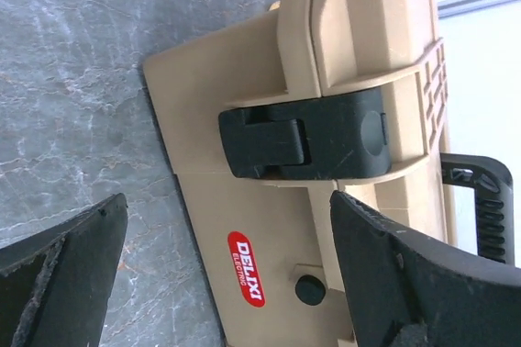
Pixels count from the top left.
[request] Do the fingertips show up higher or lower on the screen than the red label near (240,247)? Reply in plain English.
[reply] In the image, the fingertips appear higher than the red label near (240,247).
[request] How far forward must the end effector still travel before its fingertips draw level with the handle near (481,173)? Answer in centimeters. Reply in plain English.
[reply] In the gripper's forward direction, the gap from the tips to the handle near (481,173) measures 8.5cm.
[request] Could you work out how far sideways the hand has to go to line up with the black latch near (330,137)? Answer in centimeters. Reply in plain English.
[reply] The lateral move that lines the hand up with the black latch near (330,137) is 5.8cm to the right.
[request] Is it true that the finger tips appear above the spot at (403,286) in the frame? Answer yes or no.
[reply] Yes.
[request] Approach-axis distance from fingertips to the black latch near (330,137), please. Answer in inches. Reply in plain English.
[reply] Along where the gripper points, the separation between its tips and the black latch near (330,137) is 2.3in.
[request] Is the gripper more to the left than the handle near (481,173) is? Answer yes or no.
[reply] yes
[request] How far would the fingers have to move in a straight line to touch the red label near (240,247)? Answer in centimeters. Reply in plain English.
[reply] Right now, the red label near (240,247) is 17.8cm from the gripper tips.
